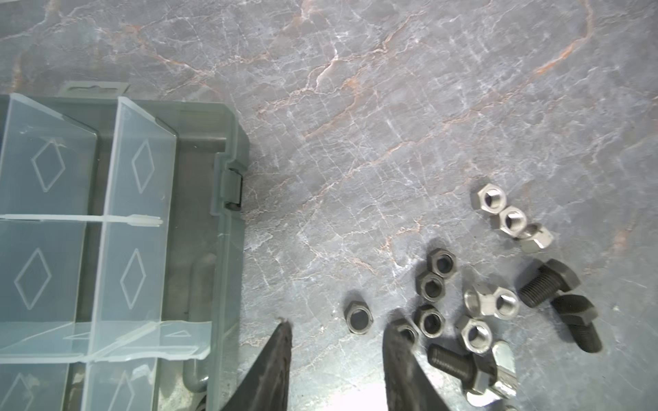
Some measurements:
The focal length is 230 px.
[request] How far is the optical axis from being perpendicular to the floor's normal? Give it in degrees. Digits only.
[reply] 85
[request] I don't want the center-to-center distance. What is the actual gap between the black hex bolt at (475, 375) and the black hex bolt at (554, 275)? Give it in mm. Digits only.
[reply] 58
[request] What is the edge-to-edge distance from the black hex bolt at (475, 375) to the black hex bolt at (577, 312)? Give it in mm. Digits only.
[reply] 75
